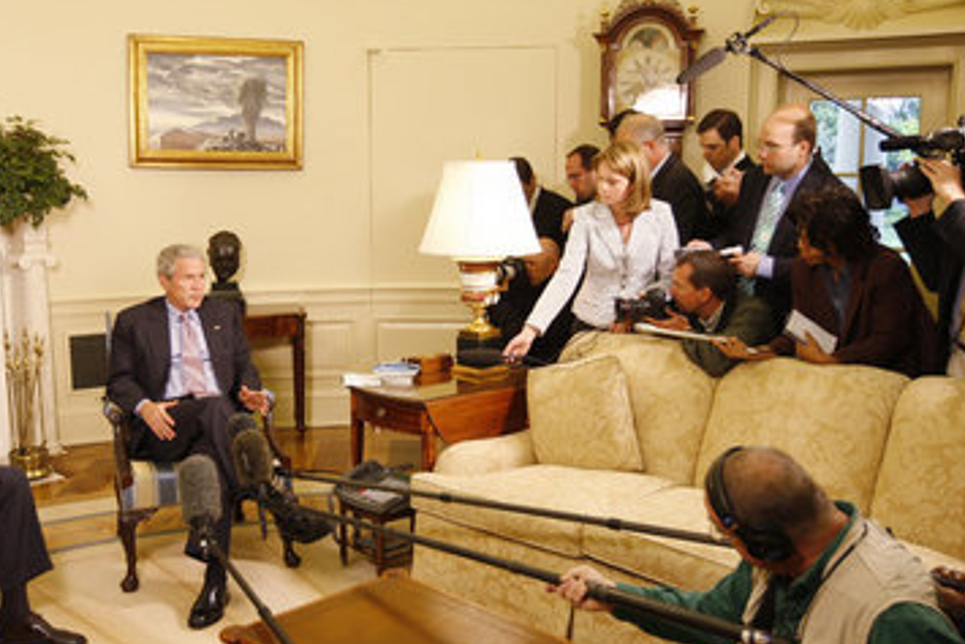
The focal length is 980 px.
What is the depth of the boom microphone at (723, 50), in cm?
337.1
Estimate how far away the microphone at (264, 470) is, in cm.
180.6
